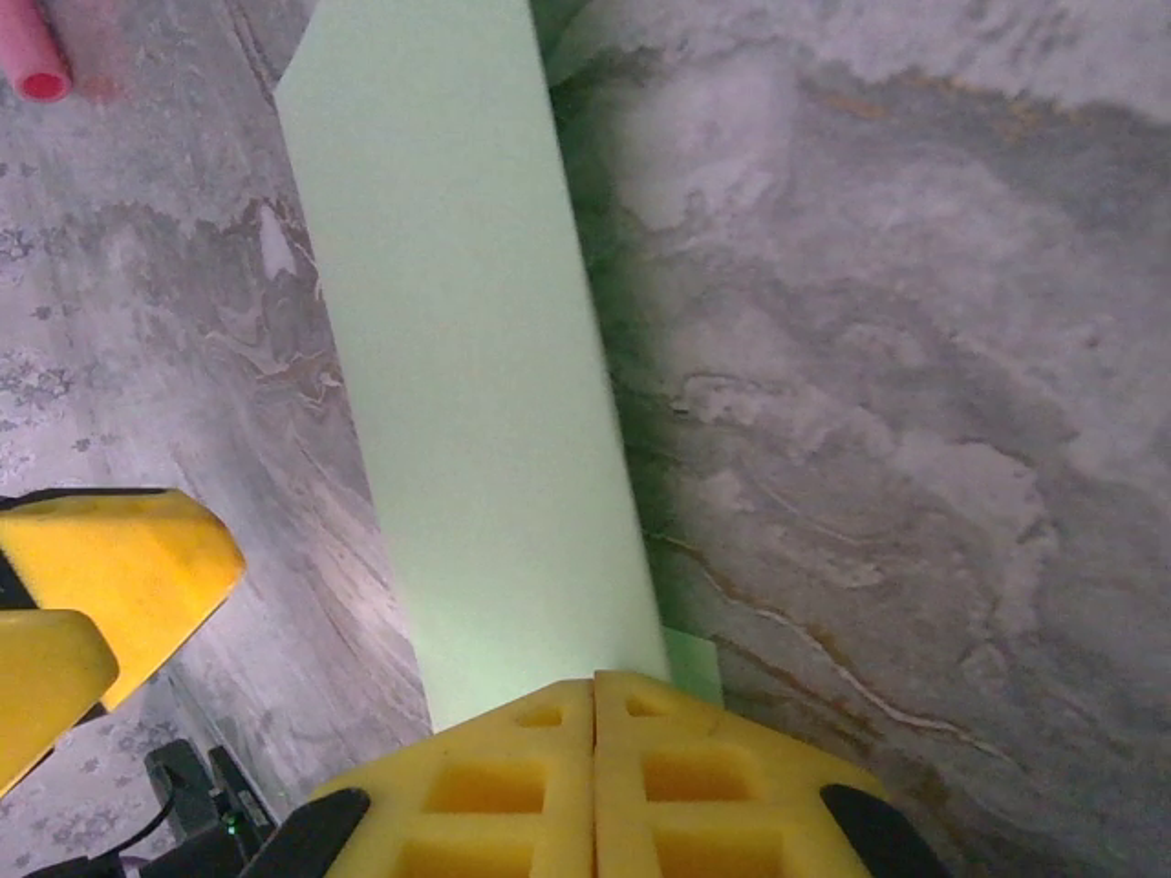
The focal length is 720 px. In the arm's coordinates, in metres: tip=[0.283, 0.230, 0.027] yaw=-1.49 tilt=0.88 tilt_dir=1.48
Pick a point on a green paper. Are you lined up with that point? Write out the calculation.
Green paper: at (416, 119)
Spot straight below the gripper: (662, 672)
Offset right in the picture ≈ -0.043 m
Offset up in the picture ≈ 0.076 m
Picture right, in the arm's axes = (cos(yaw), sin(yaw)) = (cos(-1.49), sin(-1.49)) = (0.081, -0.997)
Picture up, in the arm's axes = (-sin(yaw), cos(yaw)) = (0.997, 0.081)
Move = offset right * picture right + offset up * picture up = -0.043 * (0.081, -0.997) + 0.076 * (0.997, 0.081) = (0.072, 0.049) m
Target = tip + move = (0.283, 0.230) + (0.072, 0.049) = (0.355, 0.279) m
Distance to move = sqrt(0.072^2 + 0.049^2) = 0.087 m
Lined up (within 0.02 m)? 0.087 >= 0.02, so no
